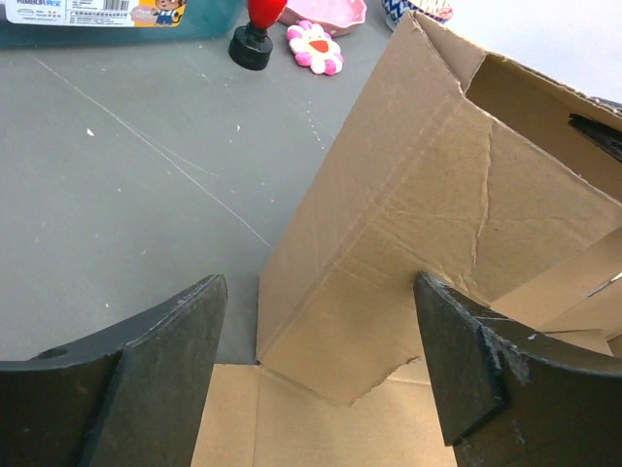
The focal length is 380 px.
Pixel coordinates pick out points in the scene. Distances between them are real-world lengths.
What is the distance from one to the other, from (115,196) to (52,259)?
55mm

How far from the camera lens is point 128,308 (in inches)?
8.40

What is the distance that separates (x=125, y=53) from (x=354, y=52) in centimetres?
28.2

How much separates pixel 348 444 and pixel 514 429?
176 millimetres

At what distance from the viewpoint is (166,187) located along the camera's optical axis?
0.871 ft

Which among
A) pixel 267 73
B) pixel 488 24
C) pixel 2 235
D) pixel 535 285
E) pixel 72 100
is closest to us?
pixel 2 235

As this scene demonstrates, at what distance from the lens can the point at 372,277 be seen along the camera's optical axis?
153mm

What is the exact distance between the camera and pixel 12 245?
205 mm

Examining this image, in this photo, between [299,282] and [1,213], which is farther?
[1,213]

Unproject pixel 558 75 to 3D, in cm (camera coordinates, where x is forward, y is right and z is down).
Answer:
(58.2, 37.6, -24.6)

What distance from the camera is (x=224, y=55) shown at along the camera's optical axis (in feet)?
1.214

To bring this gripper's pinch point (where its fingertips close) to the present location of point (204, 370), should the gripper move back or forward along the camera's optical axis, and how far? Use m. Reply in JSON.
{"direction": "back", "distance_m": 0.026}

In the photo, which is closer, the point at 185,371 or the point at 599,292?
the point at 185,371

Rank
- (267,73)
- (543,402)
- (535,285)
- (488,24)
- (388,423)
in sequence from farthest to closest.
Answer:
(488,24), (267,73), (535,285), (388,423), (543,402)

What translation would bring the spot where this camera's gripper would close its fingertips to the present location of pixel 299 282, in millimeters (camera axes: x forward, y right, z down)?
(33, -9, 4)

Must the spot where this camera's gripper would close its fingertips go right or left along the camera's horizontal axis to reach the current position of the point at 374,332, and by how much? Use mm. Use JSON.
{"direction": "right", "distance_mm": 26}

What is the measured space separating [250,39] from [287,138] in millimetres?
108

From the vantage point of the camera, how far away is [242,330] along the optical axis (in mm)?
235

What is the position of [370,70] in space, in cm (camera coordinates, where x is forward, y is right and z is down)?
(48.0, 7.0, -20.8)

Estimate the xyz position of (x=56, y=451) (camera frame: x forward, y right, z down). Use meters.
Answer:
(0.061, -0.042, 0.035)

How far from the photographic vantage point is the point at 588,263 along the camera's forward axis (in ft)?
0.897

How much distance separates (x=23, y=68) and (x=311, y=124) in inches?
9.01

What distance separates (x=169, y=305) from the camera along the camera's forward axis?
10.9cm

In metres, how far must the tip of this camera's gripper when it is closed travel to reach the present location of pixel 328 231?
0.026

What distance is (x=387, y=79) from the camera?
14.6 centimetres

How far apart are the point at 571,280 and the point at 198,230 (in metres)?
0.281

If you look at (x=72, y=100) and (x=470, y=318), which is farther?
(x=72, y=100)
